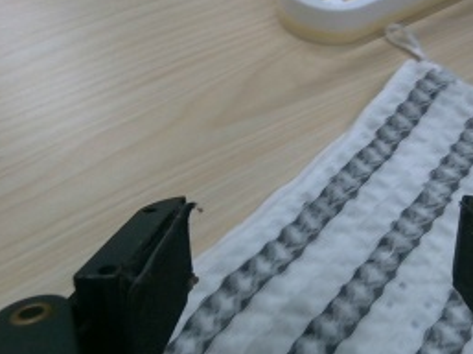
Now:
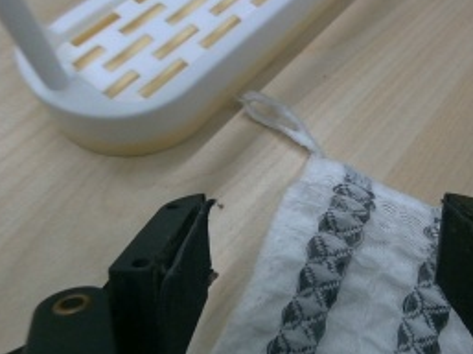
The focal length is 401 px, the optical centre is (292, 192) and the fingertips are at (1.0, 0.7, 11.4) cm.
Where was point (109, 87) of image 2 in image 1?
out of view
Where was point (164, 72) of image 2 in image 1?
out of view
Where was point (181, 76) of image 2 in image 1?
out of view
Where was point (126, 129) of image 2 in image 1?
[324, 19]
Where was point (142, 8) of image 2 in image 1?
out of view
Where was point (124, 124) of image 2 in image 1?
[324, 15]
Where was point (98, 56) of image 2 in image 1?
out of view
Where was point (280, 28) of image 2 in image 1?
out of view
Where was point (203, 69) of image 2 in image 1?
out of view
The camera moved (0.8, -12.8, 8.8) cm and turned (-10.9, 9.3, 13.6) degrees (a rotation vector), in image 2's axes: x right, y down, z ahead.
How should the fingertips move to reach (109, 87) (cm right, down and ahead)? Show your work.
In image 1: out of view, so can't triangulate
Estimated depth ≈ 14.1 cm
Right of the camera = (x − centre x) × depth / focal length = (109 − 292) × 14.1 / 401 = -6.4 cm
Down from the camera = (y − centre y) × depth / focal length = (87 − 192) × 14.1 / 401 = -3.7 cm
From the fingertips = (right, down, depth) − fingertips = (-6.4, -3.7, 14.1) − (1.0, 0.7, 11.4) = (-7.4, -4.4, 2.7) cm
Is that point where the fingertips would close? no
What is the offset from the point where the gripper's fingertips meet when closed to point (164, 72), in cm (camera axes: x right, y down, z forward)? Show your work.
In image 1: out of view, so can't triangulate
Estimated depth ≈ 14.7 cm
Right of the camera = (x − centre x) × depth / focal length = (164 − 292) × 14.7 / 401 = -4.7 cm
Down from the camera = (y − centre y) × depth / focal length = (72 − 192) × 14.7 / 401 = -4.4 cm
From the fingertips = (right, down, depth) − fingertips = (-4.7, -4.4, 14.7) − (1.0, 0.7, 11.4) = (-5.7, -5.1, 3.3) cm
Is that point where the fingertips would close? no
